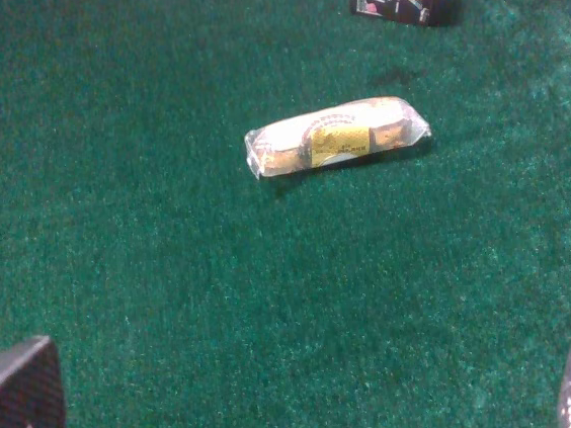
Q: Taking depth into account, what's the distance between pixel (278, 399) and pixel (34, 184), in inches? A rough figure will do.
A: That's roughly 9 inches.
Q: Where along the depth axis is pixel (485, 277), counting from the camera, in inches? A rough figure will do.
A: 15 inches from the camera.
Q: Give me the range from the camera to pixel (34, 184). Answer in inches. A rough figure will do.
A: Looks like 18 inches.
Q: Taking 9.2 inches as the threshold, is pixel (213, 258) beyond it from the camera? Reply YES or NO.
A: YES
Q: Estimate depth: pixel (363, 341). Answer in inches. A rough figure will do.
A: 14 inches or so.
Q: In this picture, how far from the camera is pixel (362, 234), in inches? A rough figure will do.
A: The depth is 16 inches.
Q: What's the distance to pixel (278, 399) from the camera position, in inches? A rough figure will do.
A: Roughly 13 inches from the viewpoint.
